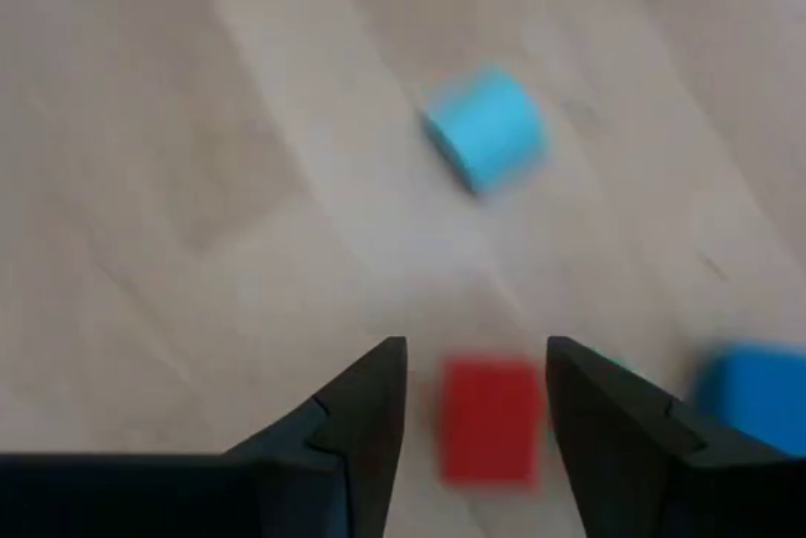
Operator: To grasp the red block at <493, 405>, what opening width is needed? Answer in cm. A rough figure will do.
Robot: 3 cm
Operator: Determine the distance from the blue cube at <761, 387> to the red block at <493, 405>. Answer in cm. A rough figure will do.
Robot: 8 cm
Operator: Say the depth of the blue cube at <761, 387>. Answer in cm. A rough figure will do.
Robot: 14 cm
